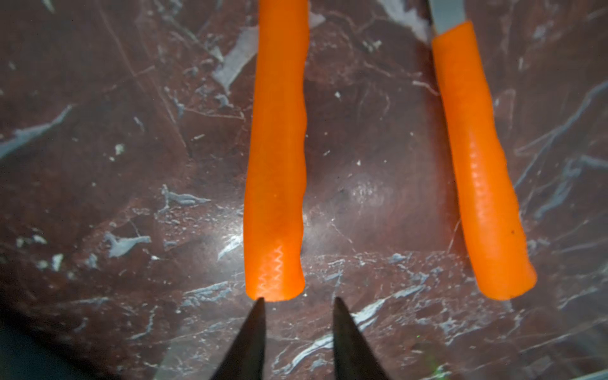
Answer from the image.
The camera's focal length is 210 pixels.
How far should I advance the hand so its fingertips are level with the orange-handled sickle at (495, 236), in inches?
Answer:
around 1.1 inches
Tell me the sideways distance I'd have to cover to line up with the orange-handled sickle at (495, 236). Answer in inches.
Answer:
right: 4.0 inches
